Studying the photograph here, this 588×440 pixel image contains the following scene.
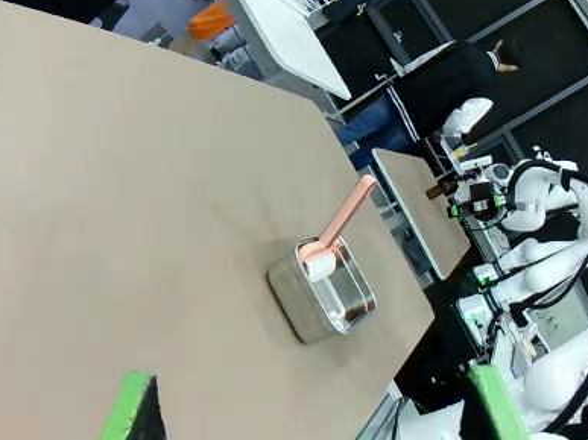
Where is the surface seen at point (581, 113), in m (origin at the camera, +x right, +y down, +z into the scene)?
(2.222, -0.841, 3.841)

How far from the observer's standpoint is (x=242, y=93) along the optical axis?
3.040ft

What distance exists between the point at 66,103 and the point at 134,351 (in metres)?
0.256

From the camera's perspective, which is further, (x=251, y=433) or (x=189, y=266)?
(x=189, y=266)

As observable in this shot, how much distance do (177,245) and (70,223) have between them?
0.136 metres

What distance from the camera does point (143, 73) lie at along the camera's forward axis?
2.216 ft

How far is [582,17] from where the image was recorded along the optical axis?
3616 mm

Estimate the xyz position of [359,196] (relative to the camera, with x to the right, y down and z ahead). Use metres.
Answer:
(0.081, -0.029, 0.682)

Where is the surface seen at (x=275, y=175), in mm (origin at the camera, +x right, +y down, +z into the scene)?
(-29, -70, 866)

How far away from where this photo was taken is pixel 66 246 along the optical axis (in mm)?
423

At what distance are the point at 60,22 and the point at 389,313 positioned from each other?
0.719 metres

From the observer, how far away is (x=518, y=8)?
386.3cm

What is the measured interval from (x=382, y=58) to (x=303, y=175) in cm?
376.3

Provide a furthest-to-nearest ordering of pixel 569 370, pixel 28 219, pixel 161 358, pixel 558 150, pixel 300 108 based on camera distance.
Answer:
pixel 558 150, pixel 300 108, pixel 569 370, pixel 161 358, pixel 28 219

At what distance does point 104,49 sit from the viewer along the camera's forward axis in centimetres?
61.9

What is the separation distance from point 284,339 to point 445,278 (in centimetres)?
170.7

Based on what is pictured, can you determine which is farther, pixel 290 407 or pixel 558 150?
pixel 558 150

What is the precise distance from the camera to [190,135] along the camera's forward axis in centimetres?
69.2

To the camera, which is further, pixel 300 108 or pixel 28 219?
pixel 300 108

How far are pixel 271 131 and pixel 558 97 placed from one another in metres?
3.690

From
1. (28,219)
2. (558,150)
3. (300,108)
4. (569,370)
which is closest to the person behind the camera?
(28,219)

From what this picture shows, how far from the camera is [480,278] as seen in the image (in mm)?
2464

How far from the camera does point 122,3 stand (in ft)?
5.848
